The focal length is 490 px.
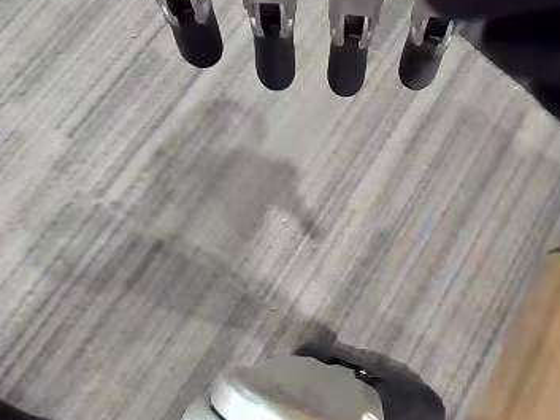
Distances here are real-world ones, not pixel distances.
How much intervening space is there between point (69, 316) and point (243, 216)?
0.699ft

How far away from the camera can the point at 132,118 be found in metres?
0.596

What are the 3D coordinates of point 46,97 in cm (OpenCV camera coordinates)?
(-25.3, -12.4, 58.6)

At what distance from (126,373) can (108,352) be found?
3.0cm

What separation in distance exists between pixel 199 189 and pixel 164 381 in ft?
0.718

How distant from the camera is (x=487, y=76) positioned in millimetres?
664

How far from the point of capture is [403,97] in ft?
2.114

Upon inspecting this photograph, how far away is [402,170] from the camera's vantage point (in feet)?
2.084

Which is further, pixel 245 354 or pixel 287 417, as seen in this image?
pixel 245 354

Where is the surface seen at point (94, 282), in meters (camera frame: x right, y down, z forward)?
(-0.200, 0.080, 0.575)

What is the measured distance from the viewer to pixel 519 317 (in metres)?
0.616

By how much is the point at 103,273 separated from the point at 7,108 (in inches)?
8.08

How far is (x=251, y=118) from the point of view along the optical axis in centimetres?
61.6

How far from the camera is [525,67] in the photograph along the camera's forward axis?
0.069 metres

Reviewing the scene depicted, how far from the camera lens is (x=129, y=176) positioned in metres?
0.590

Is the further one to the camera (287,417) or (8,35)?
(8,35)

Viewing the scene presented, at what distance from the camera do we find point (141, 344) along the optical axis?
1.894 feet

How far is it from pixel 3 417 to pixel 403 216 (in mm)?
485

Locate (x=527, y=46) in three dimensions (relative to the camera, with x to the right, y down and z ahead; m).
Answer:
(0.034, -0.023, 0.066)

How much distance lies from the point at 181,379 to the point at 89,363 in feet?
0.320

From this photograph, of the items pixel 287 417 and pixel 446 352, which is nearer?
pixel 287 417
